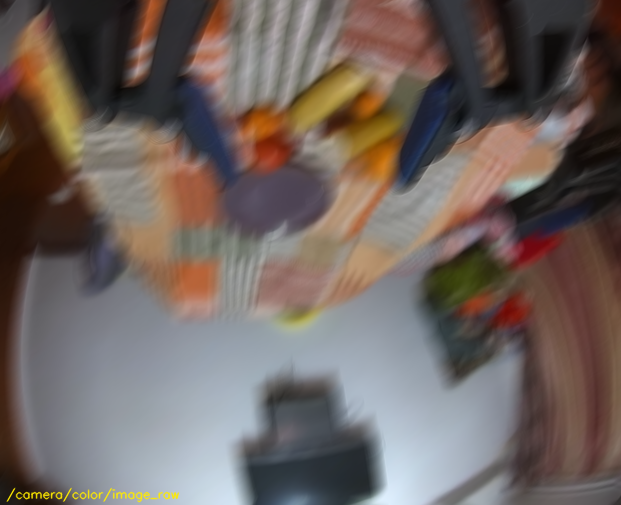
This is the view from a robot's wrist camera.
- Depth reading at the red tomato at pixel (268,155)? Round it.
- approx. 12 inches
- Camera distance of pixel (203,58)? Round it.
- approx. 7 inches
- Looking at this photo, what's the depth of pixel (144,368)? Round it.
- approx. 44 inches
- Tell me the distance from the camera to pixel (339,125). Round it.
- approx. 12 inches
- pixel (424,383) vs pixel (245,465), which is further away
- pixel (424,383)
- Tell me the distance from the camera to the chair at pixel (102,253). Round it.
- approx. 42 inches
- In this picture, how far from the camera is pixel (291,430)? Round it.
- approx. 43 inches
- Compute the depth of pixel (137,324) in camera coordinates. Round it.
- approx. 48 inches
